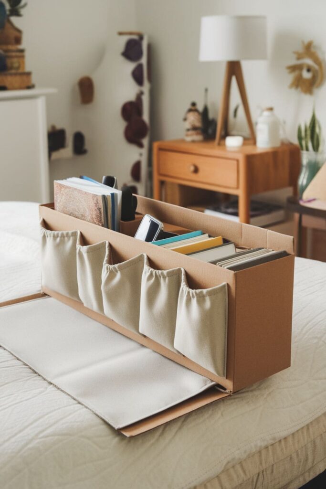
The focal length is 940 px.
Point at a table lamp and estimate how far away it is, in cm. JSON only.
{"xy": [231, 51], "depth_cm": 413.7}
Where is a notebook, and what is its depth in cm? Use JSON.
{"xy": [249, 259], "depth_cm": 169.7}
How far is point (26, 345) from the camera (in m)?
1.833
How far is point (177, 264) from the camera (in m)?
1.727
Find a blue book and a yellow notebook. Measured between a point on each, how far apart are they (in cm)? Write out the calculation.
Blue book: pixel (177, 238), depth ≈ 184.7 cm
Yellow notebook: pixel (199, 245), depth ≈ 180.6 cm
Gap in the image plane ≈ 4.4 cm
Depth gap = 184.7 - 180.6 = 4.1 cm
Distance = sqrt(gap in the image plane^2 + depth gap^2) = sqrt(4.4^2 + 4.1^2) = 6.0 cm
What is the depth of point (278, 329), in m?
1.700
